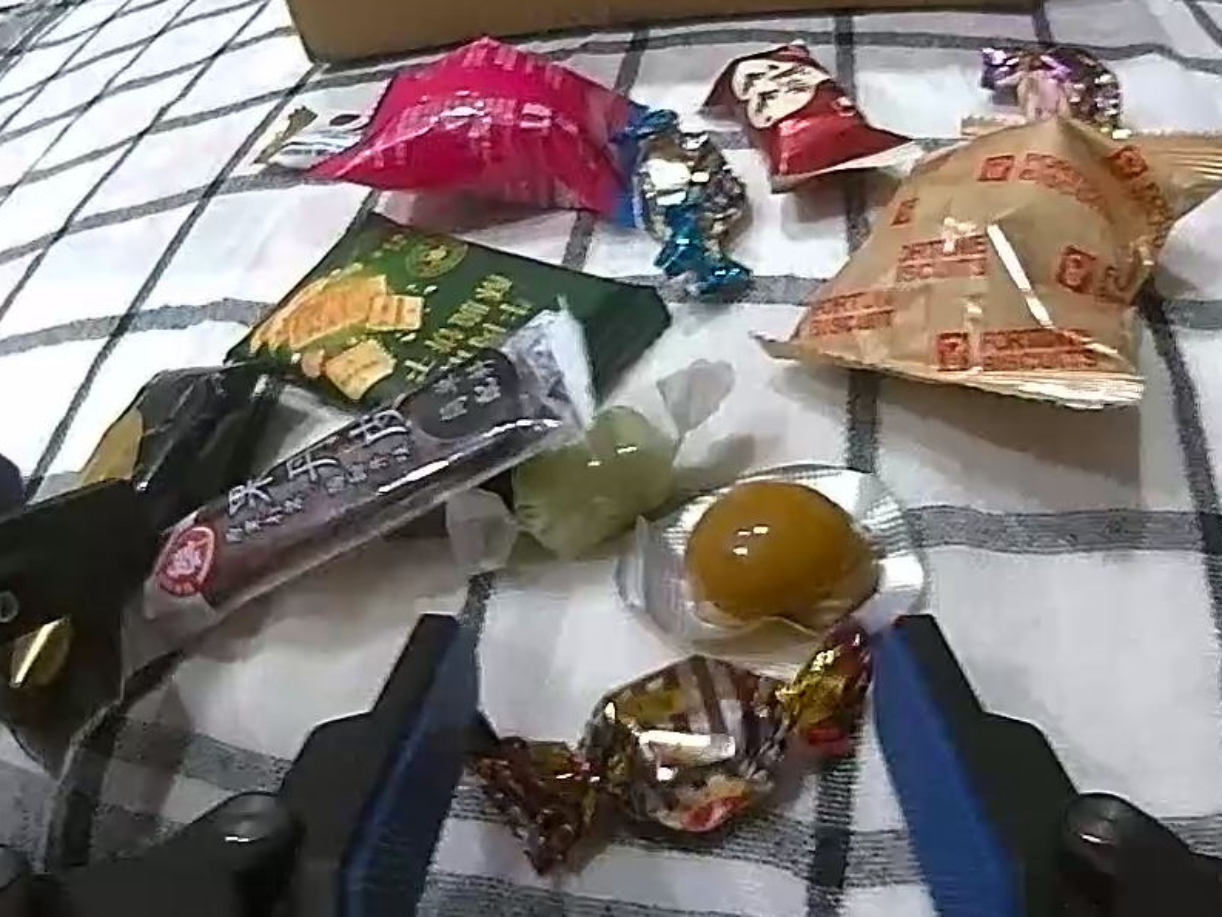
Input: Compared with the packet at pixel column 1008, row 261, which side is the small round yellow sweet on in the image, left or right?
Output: Left.
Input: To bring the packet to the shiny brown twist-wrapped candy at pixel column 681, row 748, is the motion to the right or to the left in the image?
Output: Left.
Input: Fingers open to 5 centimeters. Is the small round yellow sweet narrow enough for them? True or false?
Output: True.
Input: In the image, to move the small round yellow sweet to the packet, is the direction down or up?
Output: Up.
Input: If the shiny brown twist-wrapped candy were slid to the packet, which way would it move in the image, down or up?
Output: Up.
